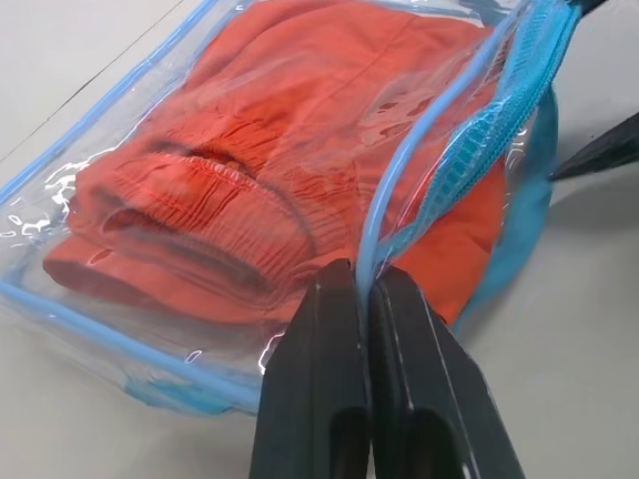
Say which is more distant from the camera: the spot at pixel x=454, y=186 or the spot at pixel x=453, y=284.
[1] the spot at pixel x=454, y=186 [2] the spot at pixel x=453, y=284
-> 2
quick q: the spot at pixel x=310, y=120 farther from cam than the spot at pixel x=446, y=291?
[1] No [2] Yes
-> 2
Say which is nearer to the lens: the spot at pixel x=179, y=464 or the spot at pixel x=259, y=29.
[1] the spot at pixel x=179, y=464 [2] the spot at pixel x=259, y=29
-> 1
